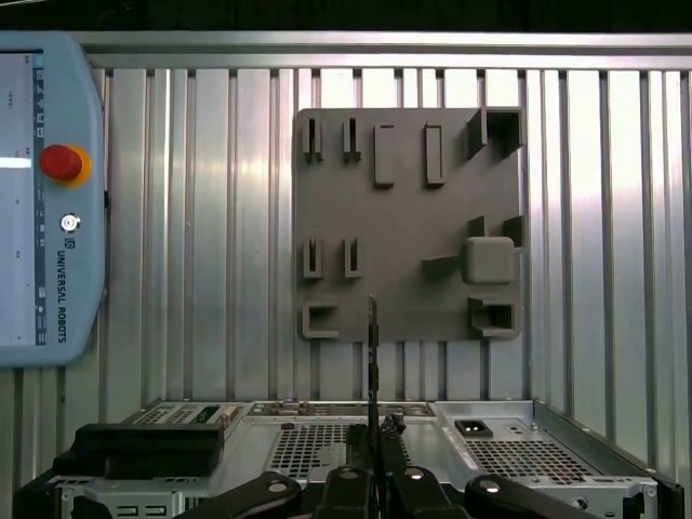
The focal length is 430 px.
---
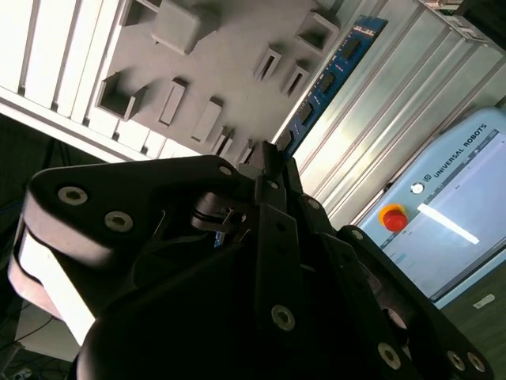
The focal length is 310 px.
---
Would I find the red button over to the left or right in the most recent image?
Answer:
right
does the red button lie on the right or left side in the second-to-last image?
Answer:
left
